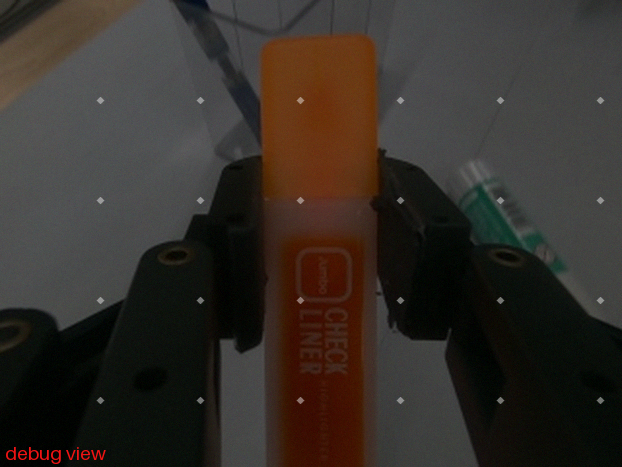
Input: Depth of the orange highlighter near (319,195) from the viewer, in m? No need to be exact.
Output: 0.10 meters
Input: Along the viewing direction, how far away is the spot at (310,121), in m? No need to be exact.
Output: 0.10 meters
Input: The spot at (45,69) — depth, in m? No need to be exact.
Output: 0.34 meters
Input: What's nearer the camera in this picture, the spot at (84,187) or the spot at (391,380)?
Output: The spot at (391,380)
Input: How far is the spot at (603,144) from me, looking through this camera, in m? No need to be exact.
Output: 0.26 meters
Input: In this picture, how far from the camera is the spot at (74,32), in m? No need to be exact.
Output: 0.36 meters
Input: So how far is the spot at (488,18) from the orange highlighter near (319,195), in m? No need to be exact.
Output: 0.31 meters
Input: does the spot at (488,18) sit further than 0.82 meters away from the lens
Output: No
